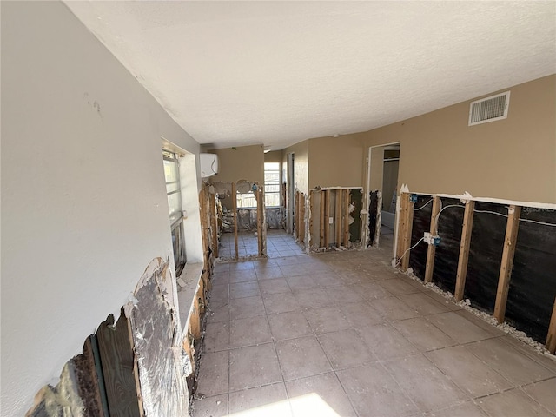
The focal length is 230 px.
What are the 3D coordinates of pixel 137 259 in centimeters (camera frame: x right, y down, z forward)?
(-63, 23, 103)

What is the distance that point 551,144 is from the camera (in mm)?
2133

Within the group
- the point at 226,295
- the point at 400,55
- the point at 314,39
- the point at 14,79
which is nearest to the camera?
the point at 14,79

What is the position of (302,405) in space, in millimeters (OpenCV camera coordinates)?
(206, 1641, 1903)

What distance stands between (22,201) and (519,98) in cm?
370

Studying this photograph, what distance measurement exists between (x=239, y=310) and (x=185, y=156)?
2183mm

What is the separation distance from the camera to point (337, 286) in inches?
149

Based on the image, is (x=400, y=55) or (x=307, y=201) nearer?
(x=400, y=55)

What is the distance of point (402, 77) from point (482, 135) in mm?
1780

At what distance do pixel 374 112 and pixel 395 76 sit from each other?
1.34 metres

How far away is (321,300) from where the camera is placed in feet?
11.1

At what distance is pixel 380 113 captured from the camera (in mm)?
3053

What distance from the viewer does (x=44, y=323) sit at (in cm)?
50

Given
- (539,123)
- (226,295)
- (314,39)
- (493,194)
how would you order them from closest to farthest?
(314,39) < (539,123) < (493,194) < (226,295)

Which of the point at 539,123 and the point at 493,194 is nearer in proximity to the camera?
the point at 539,123

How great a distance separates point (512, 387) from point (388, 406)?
1.14 meters

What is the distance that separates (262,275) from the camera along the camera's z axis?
4234 mm

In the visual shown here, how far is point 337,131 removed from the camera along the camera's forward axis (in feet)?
14.5

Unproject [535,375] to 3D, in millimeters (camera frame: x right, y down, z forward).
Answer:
(2330, 1513, 2064)

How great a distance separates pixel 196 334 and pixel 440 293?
348 centimetres

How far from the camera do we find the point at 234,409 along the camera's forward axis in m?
1.89

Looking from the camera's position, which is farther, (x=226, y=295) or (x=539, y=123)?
(x=226, y=295)

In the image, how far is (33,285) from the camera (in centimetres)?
48
